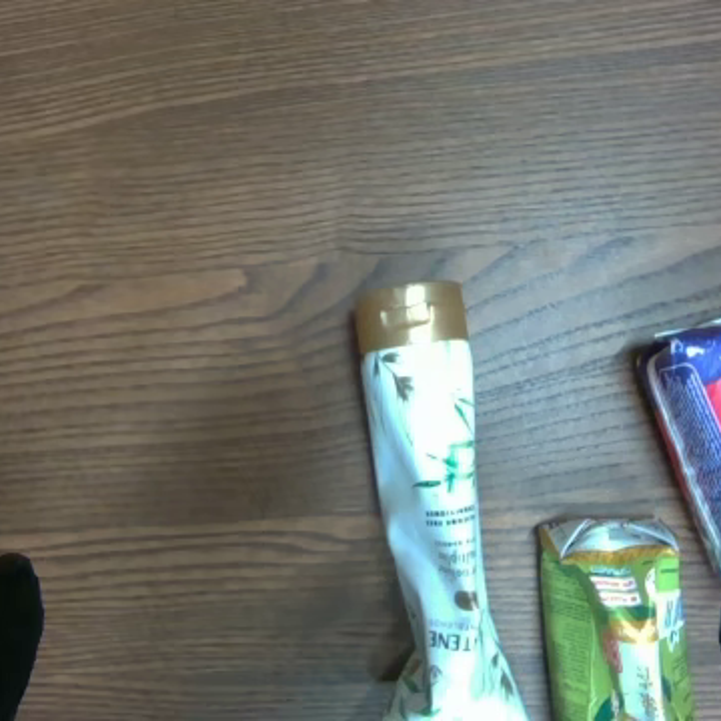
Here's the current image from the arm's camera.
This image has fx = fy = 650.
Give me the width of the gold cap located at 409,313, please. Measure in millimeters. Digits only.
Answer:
25
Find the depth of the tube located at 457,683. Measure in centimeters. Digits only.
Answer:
24.8
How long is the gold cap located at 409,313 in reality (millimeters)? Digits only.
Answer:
45
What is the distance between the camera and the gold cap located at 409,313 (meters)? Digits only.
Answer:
0.268
